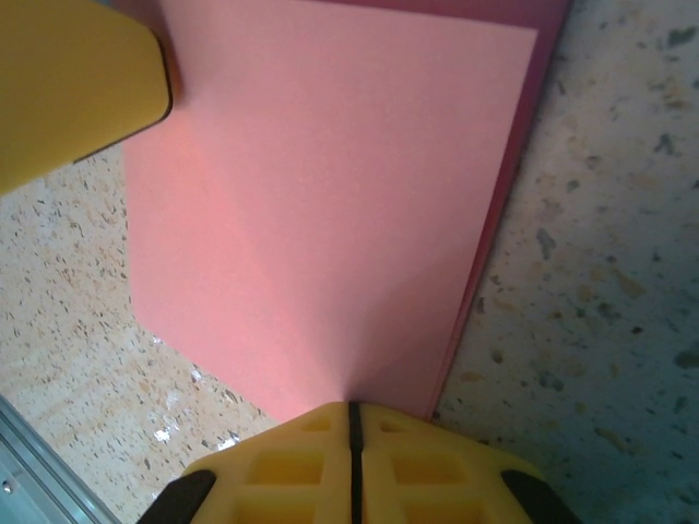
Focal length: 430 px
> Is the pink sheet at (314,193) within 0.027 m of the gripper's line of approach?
No
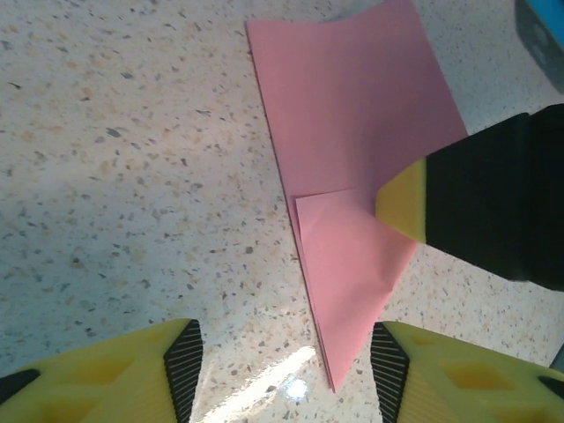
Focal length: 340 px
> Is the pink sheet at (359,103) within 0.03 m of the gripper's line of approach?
No
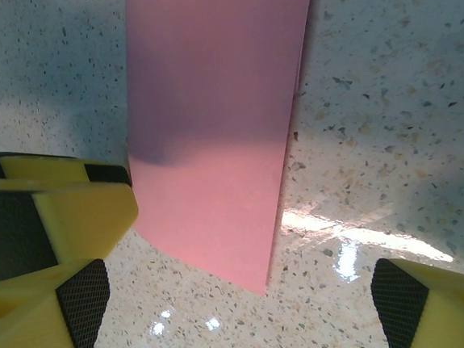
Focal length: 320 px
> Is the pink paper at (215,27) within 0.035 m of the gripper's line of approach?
No
